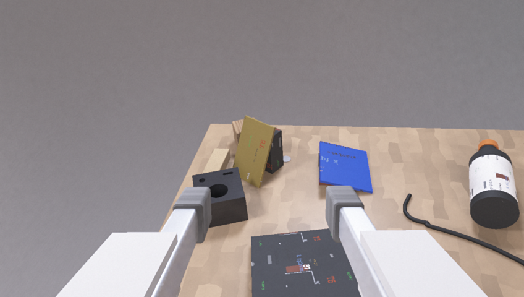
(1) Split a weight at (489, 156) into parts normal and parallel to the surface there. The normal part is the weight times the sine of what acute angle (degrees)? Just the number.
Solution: 74
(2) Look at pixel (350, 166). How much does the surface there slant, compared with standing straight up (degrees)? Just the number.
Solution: 74
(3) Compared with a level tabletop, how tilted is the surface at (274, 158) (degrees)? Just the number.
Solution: 90
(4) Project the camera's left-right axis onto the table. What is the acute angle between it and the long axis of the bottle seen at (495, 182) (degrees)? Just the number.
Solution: 69
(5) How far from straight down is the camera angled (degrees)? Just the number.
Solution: 54
